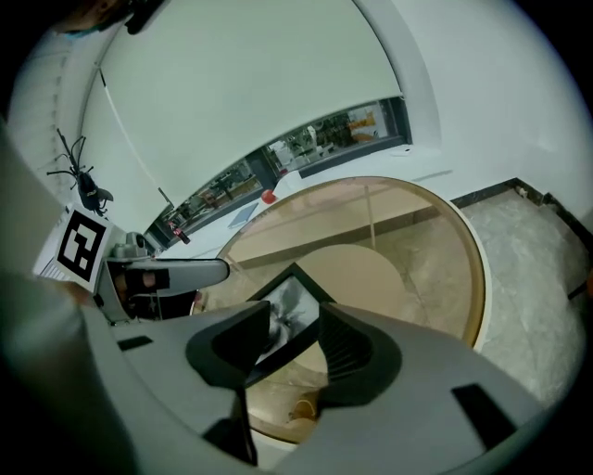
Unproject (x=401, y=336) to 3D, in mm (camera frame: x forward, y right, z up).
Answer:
(40, 41, -39)

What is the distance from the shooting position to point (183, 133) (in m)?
0.592

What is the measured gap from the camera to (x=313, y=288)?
0.572 ft

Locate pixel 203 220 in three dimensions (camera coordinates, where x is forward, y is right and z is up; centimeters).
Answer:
(113.7, -83.7, 14.2)

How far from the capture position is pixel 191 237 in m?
1.130

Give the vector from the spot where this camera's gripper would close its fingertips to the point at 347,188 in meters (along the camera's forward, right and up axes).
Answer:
(0.325, 0.177, 0.207)

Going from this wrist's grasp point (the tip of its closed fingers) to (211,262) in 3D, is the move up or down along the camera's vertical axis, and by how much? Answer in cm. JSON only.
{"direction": "up", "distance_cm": 2.6}

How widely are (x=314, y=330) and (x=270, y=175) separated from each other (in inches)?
33.69

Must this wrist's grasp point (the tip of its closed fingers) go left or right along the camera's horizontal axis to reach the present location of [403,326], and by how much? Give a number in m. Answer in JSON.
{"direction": "right", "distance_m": 0.053}

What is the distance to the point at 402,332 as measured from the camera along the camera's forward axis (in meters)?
0.041

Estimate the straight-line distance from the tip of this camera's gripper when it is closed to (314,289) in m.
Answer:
0.075

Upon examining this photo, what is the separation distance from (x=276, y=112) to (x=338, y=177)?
0.443 meters

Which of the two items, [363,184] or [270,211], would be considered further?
[270,211]

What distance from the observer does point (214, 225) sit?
1.003 meters

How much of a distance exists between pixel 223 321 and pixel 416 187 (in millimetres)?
386

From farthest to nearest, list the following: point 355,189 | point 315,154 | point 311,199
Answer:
point 315,154 > point 311,199 > point 355,189

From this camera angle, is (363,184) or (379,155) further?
(379,155)

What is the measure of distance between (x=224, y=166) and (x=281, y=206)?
51.5 centimetres

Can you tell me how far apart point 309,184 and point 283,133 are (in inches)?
11.60

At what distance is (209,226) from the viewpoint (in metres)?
1.051

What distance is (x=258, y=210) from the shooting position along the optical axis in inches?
30.76

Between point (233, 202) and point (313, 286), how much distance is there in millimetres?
1055

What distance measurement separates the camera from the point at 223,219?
0.996 meters

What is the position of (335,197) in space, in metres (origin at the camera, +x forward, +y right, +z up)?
(0.462, 0.137, 0.133)

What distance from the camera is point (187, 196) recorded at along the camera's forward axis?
2.843ft

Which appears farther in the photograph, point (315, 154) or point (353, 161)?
point (315, 154)

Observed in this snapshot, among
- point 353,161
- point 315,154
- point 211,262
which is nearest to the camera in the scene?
point 211,262
